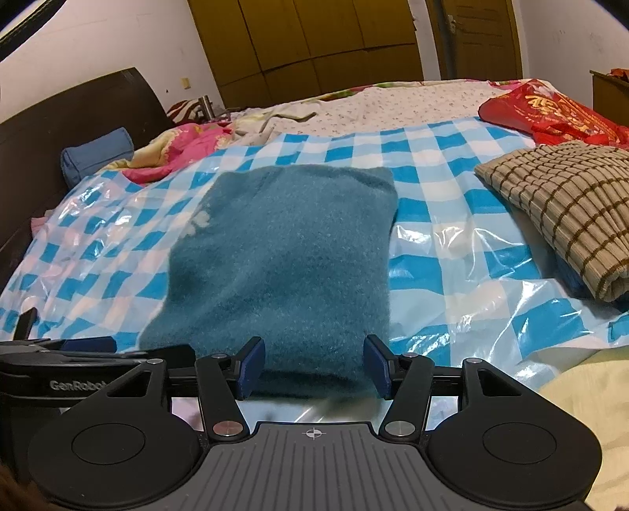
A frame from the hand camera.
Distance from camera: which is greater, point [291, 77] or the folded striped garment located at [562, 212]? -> Of point [291, 77] and the folded striped garment located at [562, 212], the more distant from the viewpoint is point [291, 77].
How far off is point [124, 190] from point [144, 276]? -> The 3D distance between point [144, 276] and point [124, 190] comes to 54.1cm.
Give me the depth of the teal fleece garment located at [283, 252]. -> The camera sees the teal fleece garment located at [283, 252] at a depth of 23.1cm.
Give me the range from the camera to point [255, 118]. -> Looking through the camera, point [255, 118] is about 110.4cm away.
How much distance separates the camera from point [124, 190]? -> The camera is separated from point [124, 190] by 73.7cm.
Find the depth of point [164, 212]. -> Along the camera's viewing axis, point [164, 212] is 56.8cm out.
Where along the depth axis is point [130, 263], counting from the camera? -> Point [130, 263] sits 43.1cm from the camera.
